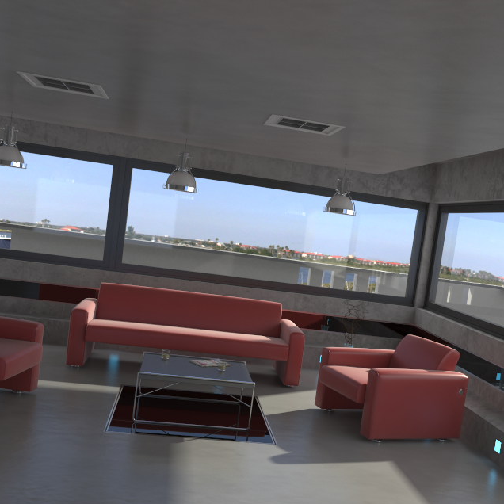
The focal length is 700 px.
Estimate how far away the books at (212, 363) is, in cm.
685.4
